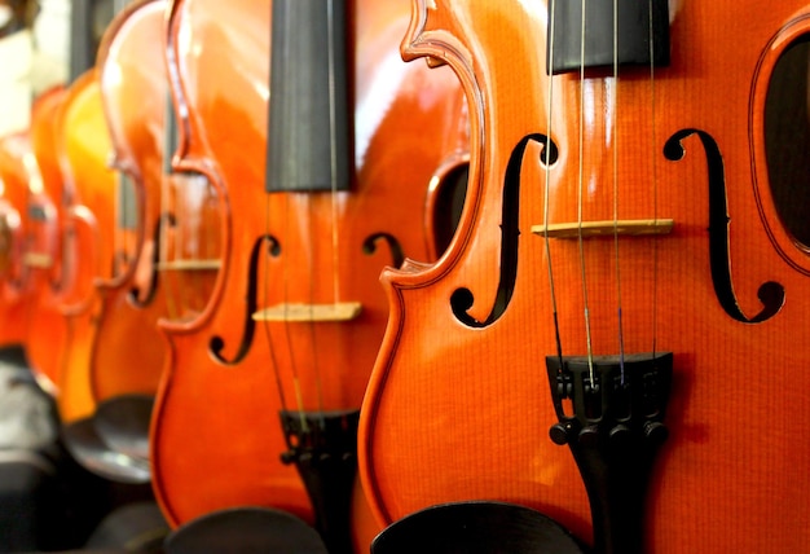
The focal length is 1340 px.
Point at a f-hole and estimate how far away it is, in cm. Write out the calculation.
Position in the image: (507, 237)
Edges: (476, 328), (538, 133)
Apparent span = sqrt((538 - 476)^2 + (328 - 133)^2) = 205 px
Real span: about 7.8 cm
Depth = focal length * real span / apparent span = 1340 * 7.8 / 205 = 51.0 cm
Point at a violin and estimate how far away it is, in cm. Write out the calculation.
Position in the image: (86, 232)
Edges: (80, 416), (91, 69)
Apparent span = sqrt((91 - 80)^2 + (416 - 69)^2) = 347 px
Real span: about 22.5 cm
Depth = focal length * real span / apparent span = 1340 * 22.5 / 347 = 86.9 cm
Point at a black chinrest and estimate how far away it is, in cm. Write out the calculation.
Position in the image: (126, 423)
Edges: (119, 396), (133, 457)
Apparent span = sqrt((133 - 119)^2 + (457 - 396)^2) = 63 px
Real span: about 3.5 cm
Depth = focal length * real span / apparent span = 1340 * 3.5 / 63 = 74.4 cm
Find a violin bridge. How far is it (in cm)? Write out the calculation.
Position in the image: (604, 228)
Edges: (532, 231), (673, 225)
Apparent span = sqrt((673 - 532)^2 + (231 - 225)^2) = 141 px
Real span: about 5.2 cm
Depth = focal length * real span / apparent span = 1340 * 5.2 / 141 = 49.4 cm
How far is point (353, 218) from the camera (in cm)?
59.9
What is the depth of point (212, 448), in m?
0.624
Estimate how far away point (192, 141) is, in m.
0.645
